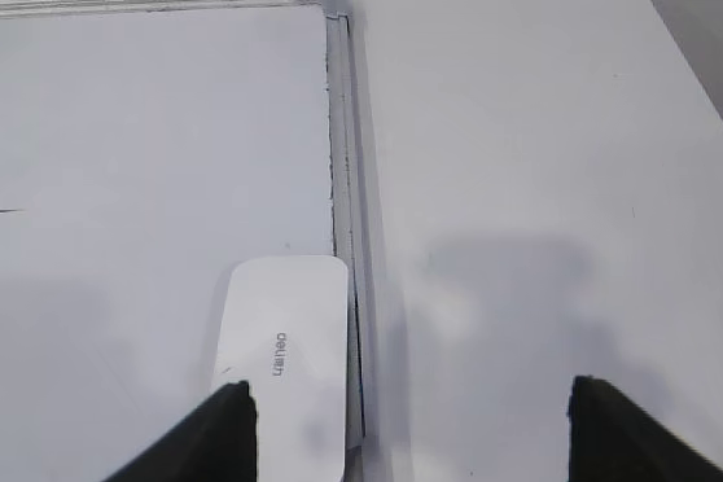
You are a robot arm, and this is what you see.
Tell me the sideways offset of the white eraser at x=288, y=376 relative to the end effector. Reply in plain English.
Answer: The lateral offset of the white eraser at x=288, y=376 from the gripper fingertips is 5.2 centimetres left.
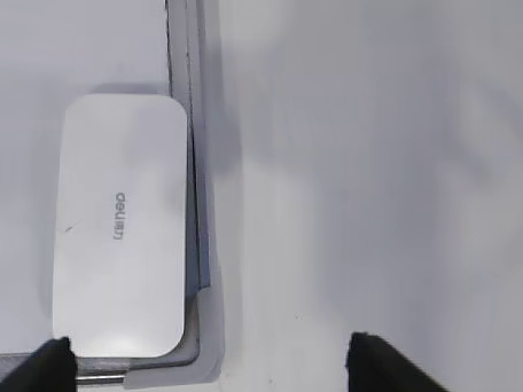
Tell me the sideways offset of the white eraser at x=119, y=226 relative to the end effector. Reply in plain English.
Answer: The lateral offset of the white eraser at x=119, y=226 from the gripper fingertips is 3.9 centimetres left.
